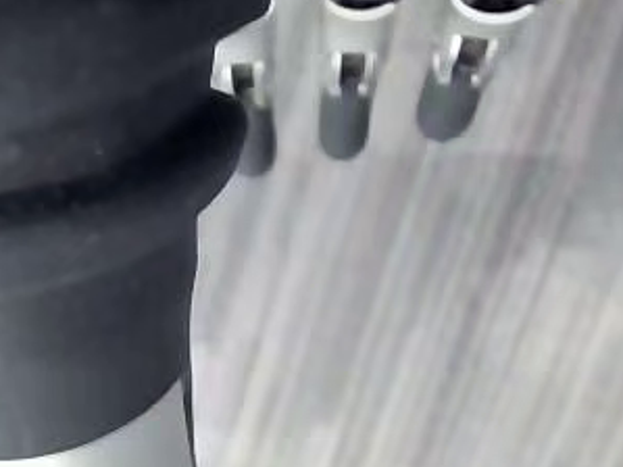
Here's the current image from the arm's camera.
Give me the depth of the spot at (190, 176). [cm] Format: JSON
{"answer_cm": 6.3}
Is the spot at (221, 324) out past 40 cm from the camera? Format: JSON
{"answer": true}
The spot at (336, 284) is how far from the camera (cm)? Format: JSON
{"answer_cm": 74.4}
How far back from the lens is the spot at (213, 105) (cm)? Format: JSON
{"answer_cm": 6.8}
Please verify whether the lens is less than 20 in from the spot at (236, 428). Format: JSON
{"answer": false}
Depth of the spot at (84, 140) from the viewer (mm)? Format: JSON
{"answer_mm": 55}
